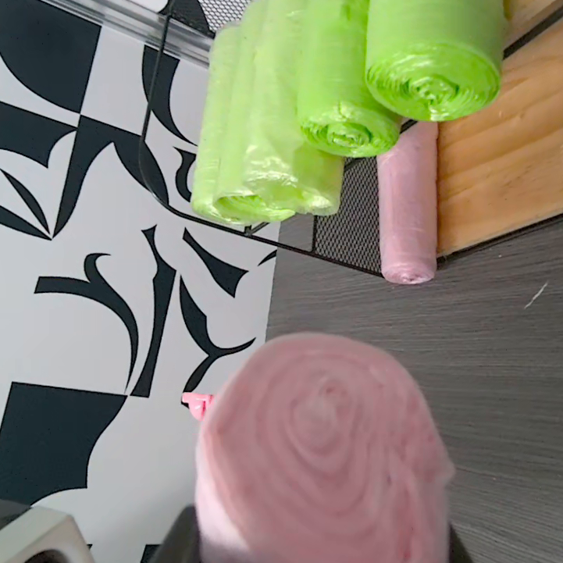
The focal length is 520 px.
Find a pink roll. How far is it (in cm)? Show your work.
Pixel: (325, 469)
Edges: (197, 514), (447, 514)
Size in the image = 447 - 197 = 250 px
Real size ~ 3.4 cm
Depth = focal length * real size / size in the image = 520 * 3.4 / 250 = 7.1 cm
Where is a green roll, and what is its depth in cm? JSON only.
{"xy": [345, 121], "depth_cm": 23.0}
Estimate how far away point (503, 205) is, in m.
0.384
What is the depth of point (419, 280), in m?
0.436
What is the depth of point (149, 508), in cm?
67.8
